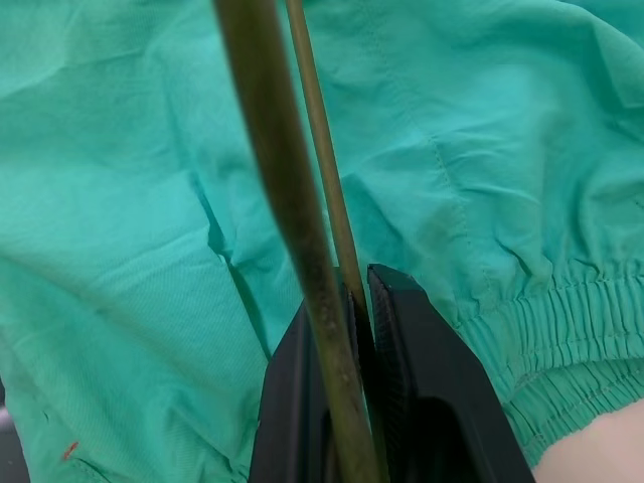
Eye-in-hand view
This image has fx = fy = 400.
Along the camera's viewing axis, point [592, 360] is 0.117 meters out.
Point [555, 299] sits 0.118 meters from the camera.
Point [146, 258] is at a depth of 0.121 meters.
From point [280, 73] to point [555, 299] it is 0.111 meters.
